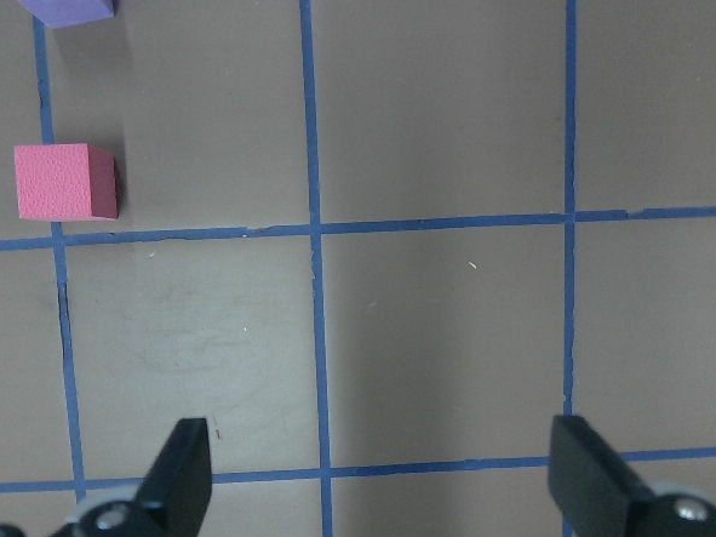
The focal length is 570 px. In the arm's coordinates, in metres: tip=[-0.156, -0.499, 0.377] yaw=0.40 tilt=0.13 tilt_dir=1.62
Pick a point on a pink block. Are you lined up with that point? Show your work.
Pink block: at (66, 181)
Where the gripper would land: (342, 295)
Offset right in the picture: about -0.227 m
Offset up in the picture: about 0.103 m
Picture right, in the arm's axes = (cos(yaw), sin(yaw)) = (cos(0.40), sin(0.40)) = (0.921, 0.389)
Picture up, in the arm's axes = (-sin(yaw), cos(yaw)) = (-0.389, 0.921)
Move = offset right * picture right + offset up * picture up = -0.227 * (0.921, 0.389) + 0.103 * (-0.389, 0.921) = (-0.249, 0.007) m
New position = tip + move = (-0.156, -0.499) + (-0.249, 0.007) = (-0.405, -0.492) m
Length of the move = sqrt((-0.249)^2 + 0.007^2) = 0.249 m
Lined up (within 0.02 m)? 0.249 >= 0.02, so no
